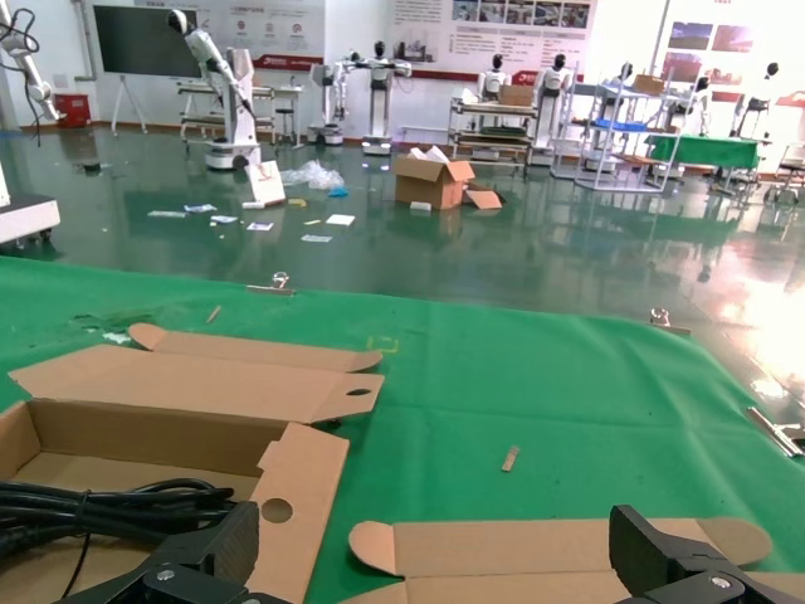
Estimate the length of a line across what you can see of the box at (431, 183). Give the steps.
Real span ≈ 57.0 cm
Endpoints: (397, 181), (463, 186)
Span in the image = √((463 - 397)² + (186 - 181)²) = 66 px
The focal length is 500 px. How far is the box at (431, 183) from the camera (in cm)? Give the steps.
Distance = focal length · real span / span in the image = 500 · 57.0 / 66 = 431.8 cm
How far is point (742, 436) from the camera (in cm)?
50.4
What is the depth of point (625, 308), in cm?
267.5
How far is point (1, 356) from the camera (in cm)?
53.4
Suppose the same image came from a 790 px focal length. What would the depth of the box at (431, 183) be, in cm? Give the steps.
Distance = focal length · real span / span in the image = 790 · 57.0 / 66 = 682.3 cm
